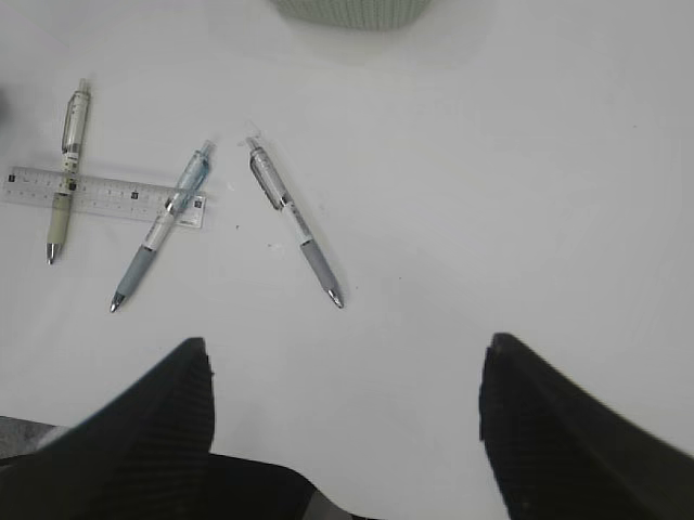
Operator: Would telling the robot to swing its gripper rightward in the camera frame send it away from it or toward it, with respect to the grey pen seen at 264,168?
Robot: away from it
Operator: If this image were rotated 180 degrees, which side of the gripper would the blue-grey pen seen at 196,172 be on, left or right?
Robot: right
